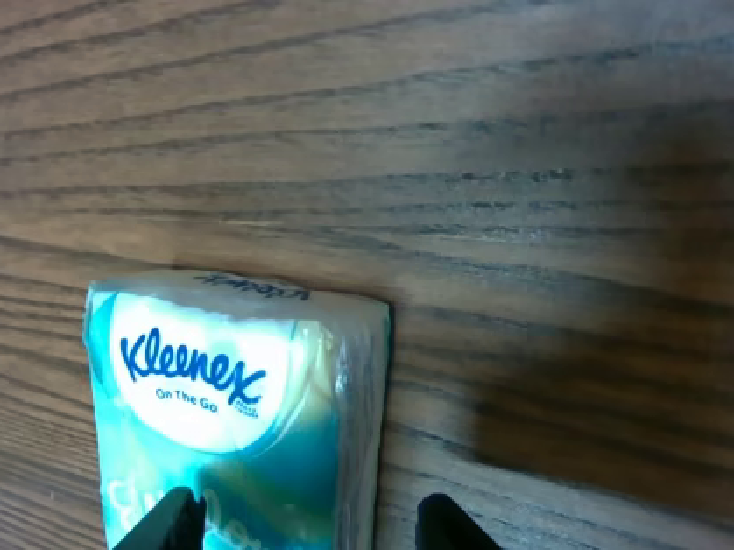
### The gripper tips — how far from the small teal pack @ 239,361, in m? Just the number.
0.031

